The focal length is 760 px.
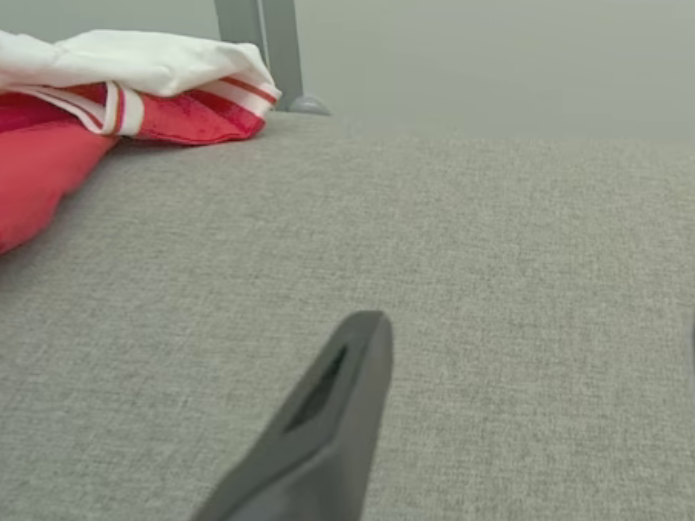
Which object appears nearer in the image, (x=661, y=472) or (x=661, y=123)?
(x=661, y=472)

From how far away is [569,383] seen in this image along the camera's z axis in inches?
9.34

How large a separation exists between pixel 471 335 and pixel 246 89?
0.209 metres

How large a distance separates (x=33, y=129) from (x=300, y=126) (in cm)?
13.2

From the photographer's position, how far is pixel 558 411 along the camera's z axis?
22.7 centimetres

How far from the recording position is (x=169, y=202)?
13.52 inches

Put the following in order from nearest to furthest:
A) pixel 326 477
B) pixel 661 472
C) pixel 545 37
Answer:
pixel 326 477 < pixel 661 472 < pixel 545 37

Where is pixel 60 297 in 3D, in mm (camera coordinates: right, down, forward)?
(-97, 13, 289)

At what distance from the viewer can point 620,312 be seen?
265 mm

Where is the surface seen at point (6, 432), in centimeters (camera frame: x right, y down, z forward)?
(-9.4, 4.9, 23.8)

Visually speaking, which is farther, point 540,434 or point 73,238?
point 73,238

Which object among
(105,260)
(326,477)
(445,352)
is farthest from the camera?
(105,260)

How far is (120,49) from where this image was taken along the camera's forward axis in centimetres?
39.6

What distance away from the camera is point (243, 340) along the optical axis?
0.263 m

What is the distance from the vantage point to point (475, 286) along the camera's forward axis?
0.924 ft

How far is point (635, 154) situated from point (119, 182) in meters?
0.252

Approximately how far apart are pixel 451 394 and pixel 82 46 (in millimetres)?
265

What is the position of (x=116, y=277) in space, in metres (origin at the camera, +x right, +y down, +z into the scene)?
(-0.081, 0.007, 0.297)

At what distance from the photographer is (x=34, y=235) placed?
1.060 ft

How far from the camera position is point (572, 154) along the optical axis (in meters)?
0.389

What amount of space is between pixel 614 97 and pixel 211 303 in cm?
56.1

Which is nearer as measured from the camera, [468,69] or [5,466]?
[5,466]

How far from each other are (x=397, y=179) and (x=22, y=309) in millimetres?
162
